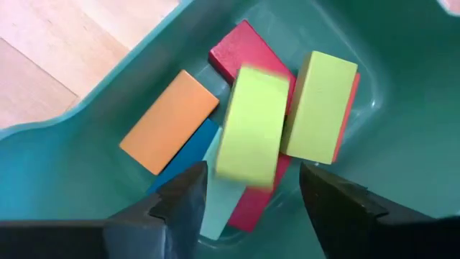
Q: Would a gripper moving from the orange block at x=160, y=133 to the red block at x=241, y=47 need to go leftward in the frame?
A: no
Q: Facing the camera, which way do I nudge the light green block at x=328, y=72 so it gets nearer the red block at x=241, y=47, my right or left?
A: right
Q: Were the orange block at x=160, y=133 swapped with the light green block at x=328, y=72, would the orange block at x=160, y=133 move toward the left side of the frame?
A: no
